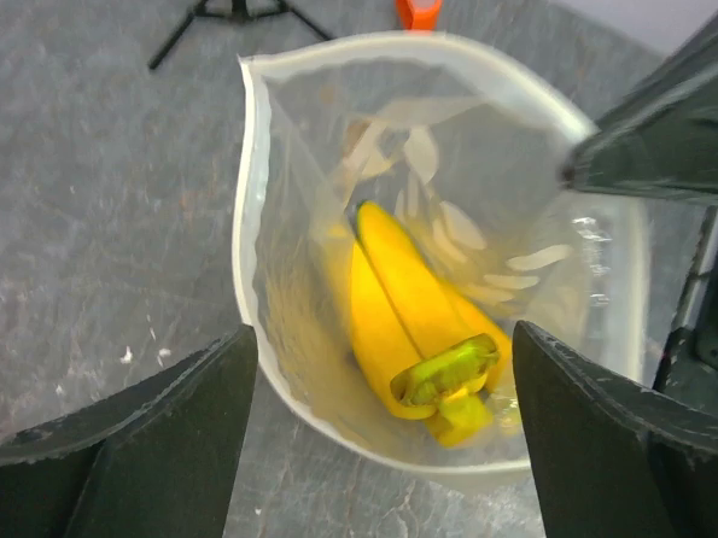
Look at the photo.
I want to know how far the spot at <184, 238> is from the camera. Maybe 42.3cm.
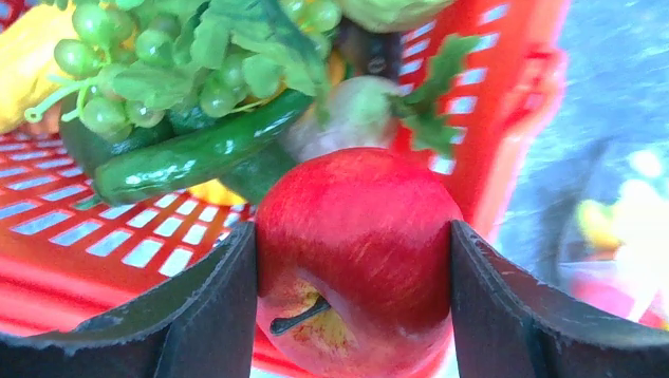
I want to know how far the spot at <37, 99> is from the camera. Maybe 28.9cm.
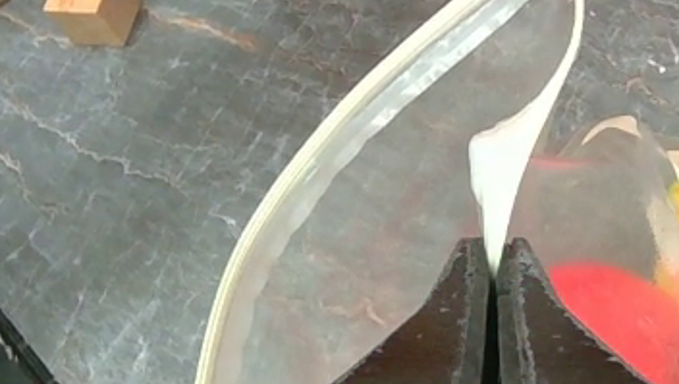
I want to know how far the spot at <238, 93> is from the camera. Maybe 42.7cm.
